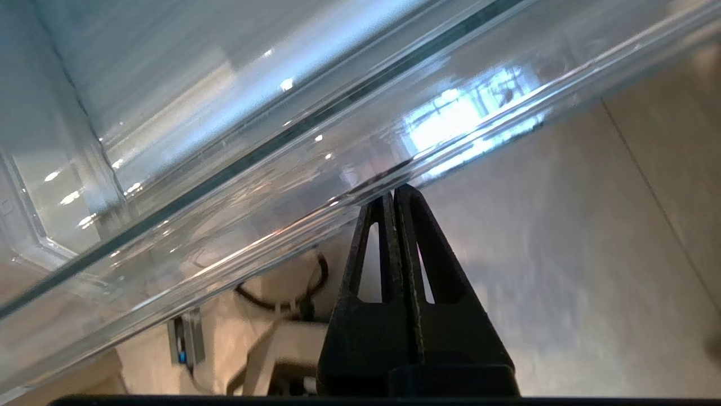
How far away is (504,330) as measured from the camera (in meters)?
1.016

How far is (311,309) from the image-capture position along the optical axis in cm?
118.9

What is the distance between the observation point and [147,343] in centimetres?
139.0

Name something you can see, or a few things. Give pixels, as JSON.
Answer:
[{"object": "clear lip", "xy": [271, 192]}]
